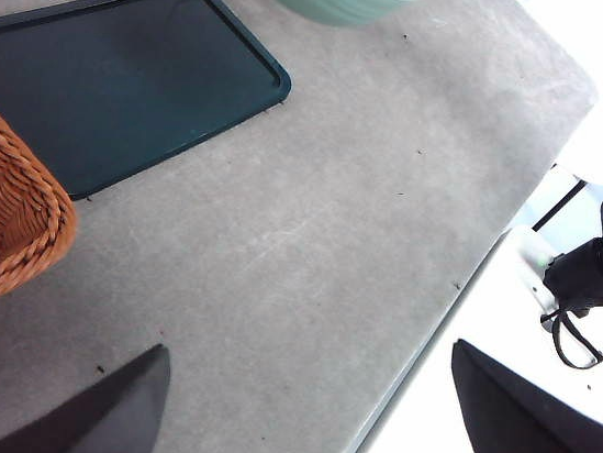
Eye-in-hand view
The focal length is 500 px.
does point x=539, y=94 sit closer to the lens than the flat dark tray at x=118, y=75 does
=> no
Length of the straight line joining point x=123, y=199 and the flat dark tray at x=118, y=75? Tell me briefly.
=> As the crow flies, point x=123, y=199 to the flat dark tray at x=118, y=75 is 11.9 cm.
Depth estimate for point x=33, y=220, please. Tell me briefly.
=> Relative to the camera, point x=33, y=220 sits at a depth of 28.7 cm.
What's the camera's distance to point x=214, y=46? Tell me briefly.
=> From the lens, point x=214, y=46 is about 49.0 cm away.
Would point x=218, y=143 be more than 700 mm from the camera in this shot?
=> no
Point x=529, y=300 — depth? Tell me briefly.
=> Point x=529, y=300 is at a depth of 51.1 cm.
